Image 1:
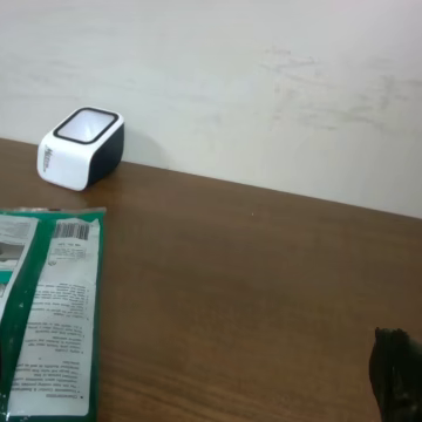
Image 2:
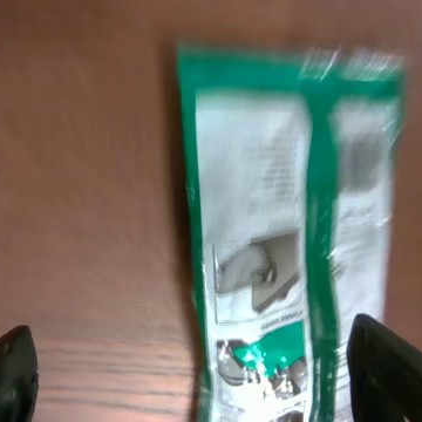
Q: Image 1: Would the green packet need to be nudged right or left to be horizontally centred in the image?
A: right
